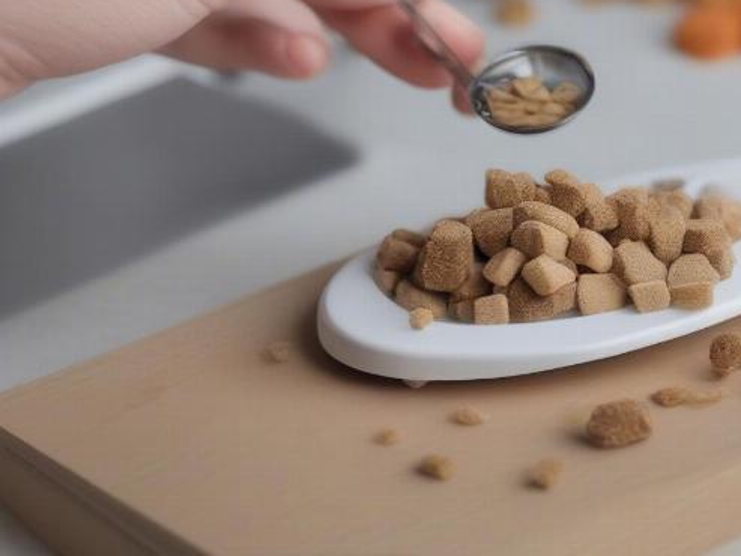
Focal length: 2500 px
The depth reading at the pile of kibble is 78.6 centimeters.
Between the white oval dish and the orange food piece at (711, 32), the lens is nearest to the white oval dish.
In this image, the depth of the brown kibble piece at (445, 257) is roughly 78.7 centimeters.
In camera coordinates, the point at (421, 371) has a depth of 76.8 centimeters.
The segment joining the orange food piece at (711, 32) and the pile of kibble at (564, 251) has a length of 29.7 centimeters.
